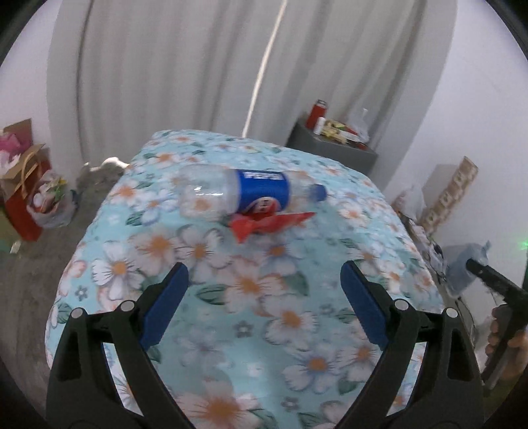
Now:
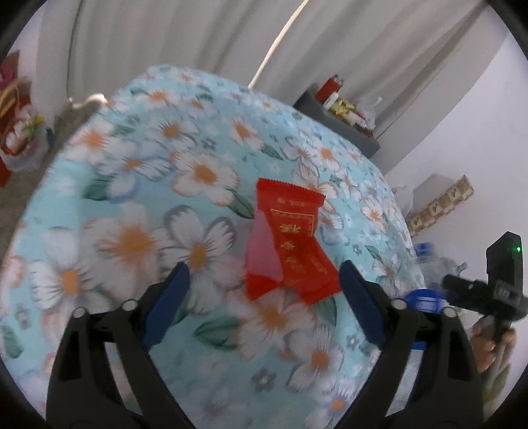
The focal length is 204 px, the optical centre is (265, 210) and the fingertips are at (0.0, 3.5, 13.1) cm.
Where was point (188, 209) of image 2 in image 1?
[192, 225]
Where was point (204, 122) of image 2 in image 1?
[199, 171]
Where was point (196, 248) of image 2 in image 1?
[197, 247]
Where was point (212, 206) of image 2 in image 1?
[207, 222]
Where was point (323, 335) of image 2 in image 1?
[294, 301]
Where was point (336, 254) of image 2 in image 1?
[307, 246]
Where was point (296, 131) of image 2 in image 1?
[274, 162]
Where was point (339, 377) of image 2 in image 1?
[316, 340]
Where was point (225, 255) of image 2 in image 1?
[216, 249]
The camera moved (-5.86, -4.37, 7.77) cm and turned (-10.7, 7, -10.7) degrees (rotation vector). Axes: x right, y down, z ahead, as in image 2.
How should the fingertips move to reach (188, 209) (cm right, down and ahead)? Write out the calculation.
Same point in image 1: (192, 225)
Lens distortion: small
Corrected for the turn = (192, 225) rotated by (10.7, -7, 10.7) degrees = (164, 170)
Shift in y = 170 - 209 = -39 px
Pixels from centre = 170 - 210 = -40 px
Depth = (focal length · move down - pixels from centre · move ahead) / shift = (204 · (-4.37) - (-40) · 7.77) / (-39) = (-891.48 - (-310.8)) / (-39) = -580.68 / (-39) = 14.9 cm
Right of the camera ≈ -5.9 cm
Down from the camera ≈ -0.1 cm
From the fingertips = (right, down, depth) - fingertips = (-5.9, -0.1, 14.9) - (0.0, 3.5, 13.1) = (-5.9, -3.6, 1.8) cm
Is that point where the fingertips would close? no
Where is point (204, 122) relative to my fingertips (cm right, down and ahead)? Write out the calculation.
Same point in image 1: (199, 171)
Lens distortion: too large to triangulate
Depth ≈ 22.2 cm
Right of the camera ≈ -7.4 cm
Down from the camera ≈ -10.5 cm
From the fingertips = (right, down, depth) - fingertips = (-7.4, -10.5, 22.2) - (0.0, 3.5, 13.1) = (-7.4, -14.0, 9.1) cm
Is that point where the fingertips would close? no
